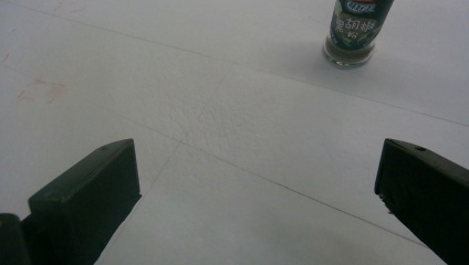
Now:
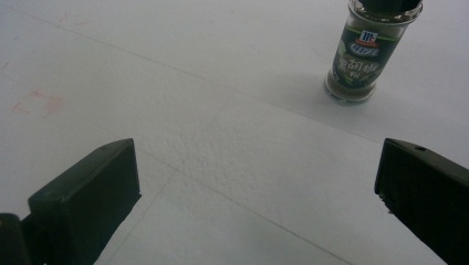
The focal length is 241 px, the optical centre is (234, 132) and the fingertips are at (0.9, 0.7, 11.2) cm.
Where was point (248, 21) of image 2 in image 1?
out of view
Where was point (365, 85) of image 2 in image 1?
[364, 45]
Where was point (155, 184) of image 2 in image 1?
[161, 157]
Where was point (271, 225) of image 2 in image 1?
[276, 187]
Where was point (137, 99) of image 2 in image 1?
[137, 79]
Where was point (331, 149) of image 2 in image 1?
[332, 112]
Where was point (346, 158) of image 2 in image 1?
[348, 119]
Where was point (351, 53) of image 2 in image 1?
[347, 12]
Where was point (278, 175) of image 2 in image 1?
[280, 139]
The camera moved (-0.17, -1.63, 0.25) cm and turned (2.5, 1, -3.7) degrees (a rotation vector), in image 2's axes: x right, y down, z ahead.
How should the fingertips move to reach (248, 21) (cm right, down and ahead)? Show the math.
Same point in image 1: out of view, so can't triangulate
Estimated depth ≈ 29.1 cm
Right of the camera = (x - centre x) · depth / focal length = (248 - 234) · 29.1 / 241 = 1.7 cm
Down from the camera = (y - centre y) · depth / focal length = (21 - 132) · 29.1 / 241 = -13.4 cm
Offset = (right, down, depth) - fingertips = (1.7, -13.4, 29.1) - (0.9, 0.7, 11.2) = (0.8, -14.1, 17.9) cm
Would the fingertips close on that exact spot? no
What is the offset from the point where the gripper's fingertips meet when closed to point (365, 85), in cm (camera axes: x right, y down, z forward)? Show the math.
Same point in image 1: (364, 45)
Lens distortion: small
With the camera's turn undone = (364, 45) rotated by (-2.5, -1, 3.7) degrees = (362, 66)
Parallax in y = 66 - 85 = -19 px
Pixels from centre = 66 - 132 = -66 px
Depth = (focal length · move down - pixels from centre · move ahead) / parallax = (241 · (-1.63) - (-66) · 0.25) / (-19) = (-392.83 - (-16.5)) / (-19) = -376.33 / (-19) = 19.8 cm
Right of the camera = (x - centre x) · depth / focal length = (365 - 234) · 19.8 / 241 = 10.8 cm
Down from the camera = (y - centre y) · depth / focal length = (85 - 132) · 19.8 / 241 = -3.9 cm
Offset = (right, down, depth) - fingertips = (10.8, -3.9, 19.8) - (0.9, 0.7, 11.2) = (9.9, -4.6, 8.6) cm
Would the fingertips close on that exact spot? no
